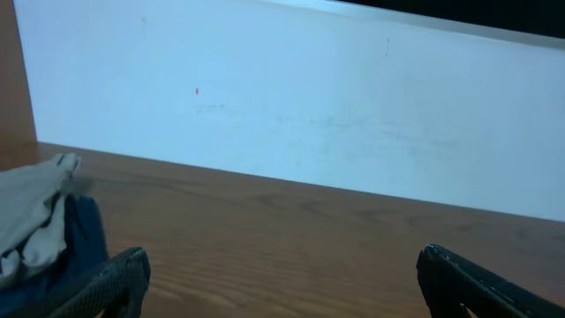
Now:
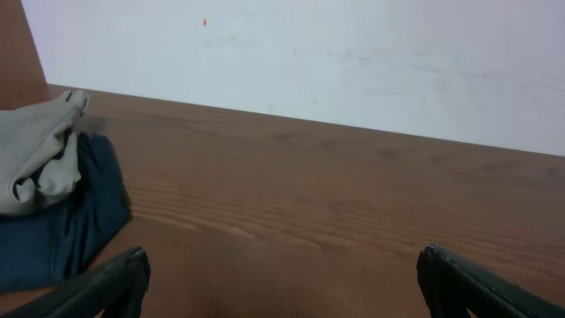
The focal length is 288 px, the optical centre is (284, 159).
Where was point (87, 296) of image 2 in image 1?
on the gripper
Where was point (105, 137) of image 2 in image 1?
[92, 199]
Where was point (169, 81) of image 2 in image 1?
[159, 142]
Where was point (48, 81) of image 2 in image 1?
[38, 139]
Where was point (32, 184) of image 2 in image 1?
[16, 256]
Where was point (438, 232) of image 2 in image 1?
[415, 298]
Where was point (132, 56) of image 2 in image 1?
[126, 119]
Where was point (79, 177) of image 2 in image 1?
[64, 246]
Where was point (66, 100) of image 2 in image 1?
[57, 164]
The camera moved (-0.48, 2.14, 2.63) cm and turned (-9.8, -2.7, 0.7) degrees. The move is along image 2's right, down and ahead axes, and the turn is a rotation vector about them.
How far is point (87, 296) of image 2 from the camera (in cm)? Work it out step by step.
Same point in image 1: it moves with the camera, so can't triangulate
Depth by eye: about 6.7 cm
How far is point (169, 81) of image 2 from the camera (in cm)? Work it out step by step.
Same point in image 1: (159, 142)
Lens distortion: small
Without the rotation = (159, 142) rotated by (9.8, 2.7, -0.7) degrees = (172, 94)
Disparity in y = 94 - 81 = 13 px
Pixels from centre = 94 - 159 = -65 px
Depth = (focal length * move down - pixels from centre * move ahead) / disparity = (288 * 2.14 - (-65) * 2.63) / 13 = (616.32 - (-170.95)) / 13 = 787.27 / 13 = 60.6 cm
